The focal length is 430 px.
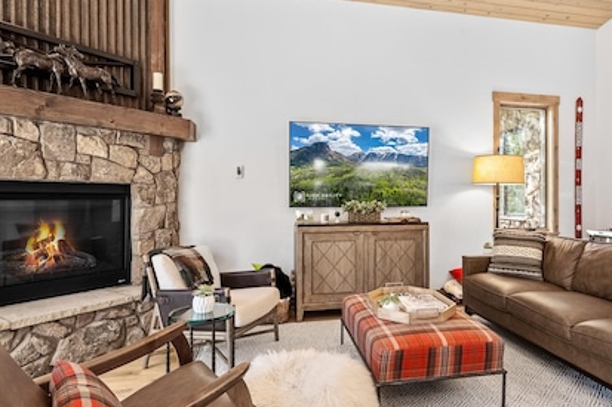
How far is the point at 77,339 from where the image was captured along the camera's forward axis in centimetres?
321

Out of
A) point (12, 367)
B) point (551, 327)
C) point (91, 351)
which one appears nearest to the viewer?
point (12, 367)

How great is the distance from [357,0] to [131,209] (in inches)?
121

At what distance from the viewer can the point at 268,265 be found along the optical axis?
438cm

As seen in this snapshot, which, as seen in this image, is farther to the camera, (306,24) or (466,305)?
(306,24)

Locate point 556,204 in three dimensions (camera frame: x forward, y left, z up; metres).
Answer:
(4.89, -3.08, -0.02)

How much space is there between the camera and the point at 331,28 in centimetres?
454

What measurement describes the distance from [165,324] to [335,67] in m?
3.03

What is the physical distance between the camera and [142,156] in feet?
12.8

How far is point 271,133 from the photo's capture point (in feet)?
14.7

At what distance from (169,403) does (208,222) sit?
9.14 ft

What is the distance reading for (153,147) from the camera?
3.96 m

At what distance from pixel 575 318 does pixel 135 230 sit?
3.41 m

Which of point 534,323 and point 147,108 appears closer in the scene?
point 534,323

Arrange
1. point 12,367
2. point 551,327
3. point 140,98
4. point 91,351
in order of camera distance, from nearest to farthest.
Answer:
point 12,367 < point 551,327 < point 91,351 < point 140,98

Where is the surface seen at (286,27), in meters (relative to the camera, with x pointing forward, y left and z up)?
(4.48, 0.17, 1.82)

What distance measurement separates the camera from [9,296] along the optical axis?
10.5 feet

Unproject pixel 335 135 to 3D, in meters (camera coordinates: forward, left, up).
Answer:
(4.53, -0.33, 0.72)

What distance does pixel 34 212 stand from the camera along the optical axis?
133 inches

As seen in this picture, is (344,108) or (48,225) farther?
(344,108)

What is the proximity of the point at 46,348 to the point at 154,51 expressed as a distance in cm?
260

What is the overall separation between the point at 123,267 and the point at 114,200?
56 cm

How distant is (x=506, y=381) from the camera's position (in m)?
2.37
